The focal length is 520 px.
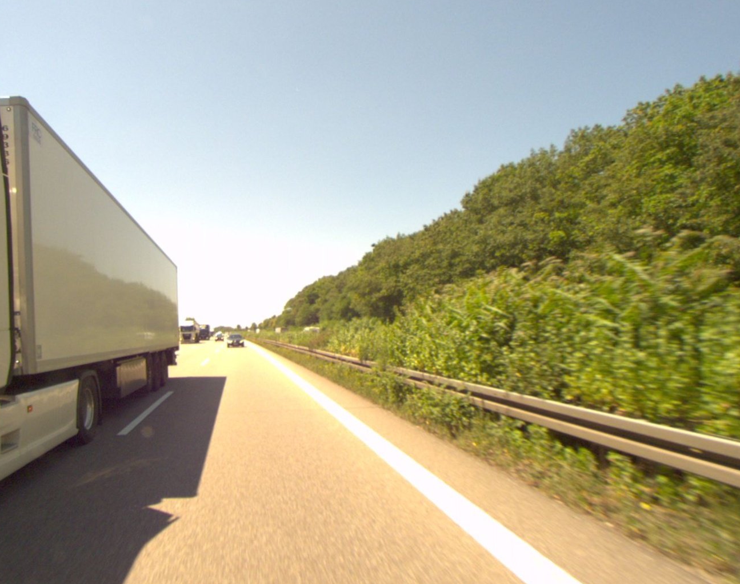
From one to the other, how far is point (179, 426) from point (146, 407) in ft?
9.04

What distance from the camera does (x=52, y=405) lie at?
5.26 metres

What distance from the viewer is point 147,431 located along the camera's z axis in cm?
806

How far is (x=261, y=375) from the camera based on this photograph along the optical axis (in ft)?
60.4

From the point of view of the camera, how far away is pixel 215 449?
6941mm

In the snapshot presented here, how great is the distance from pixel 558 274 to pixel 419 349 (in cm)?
238

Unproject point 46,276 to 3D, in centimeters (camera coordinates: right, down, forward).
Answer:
(-368, -21, 527)

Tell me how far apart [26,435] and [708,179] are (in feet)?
116

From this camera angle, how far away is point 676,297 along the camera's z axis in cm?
638

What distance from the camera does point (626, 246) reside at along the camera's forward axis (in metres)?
39.6

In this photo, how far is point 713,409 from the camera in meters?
5.34

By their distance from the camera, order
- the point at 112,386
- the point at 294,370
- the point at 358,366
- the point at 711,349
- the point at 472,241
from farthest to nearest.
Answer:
the point at 472,241, the point at 294,370, the point at 358,366, the point at 112,386, the point at 711,349

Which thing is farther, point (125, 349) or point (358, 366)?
point (358, 366)

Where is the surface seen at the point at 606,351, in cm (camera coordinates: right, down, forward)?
(238, 67, 626)

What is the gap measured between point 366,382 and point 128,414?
535cm

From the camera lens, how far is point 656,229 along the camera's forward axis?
41.4m

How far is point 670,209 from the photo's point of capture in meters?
38.9

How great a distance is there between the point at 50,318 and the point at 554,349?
5.77 meters

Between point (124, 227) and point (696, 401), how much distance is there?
28.8ft

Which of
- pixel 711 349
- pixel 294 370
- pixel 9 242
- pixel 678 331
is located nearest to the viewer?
pixel 9 242

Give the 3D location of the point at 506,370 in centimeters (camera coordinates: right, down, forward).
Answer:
(162, 103, 722)

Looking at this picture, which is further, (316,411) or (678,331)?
(316,411)

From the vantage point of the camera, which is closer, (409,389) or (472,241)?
(409,389)
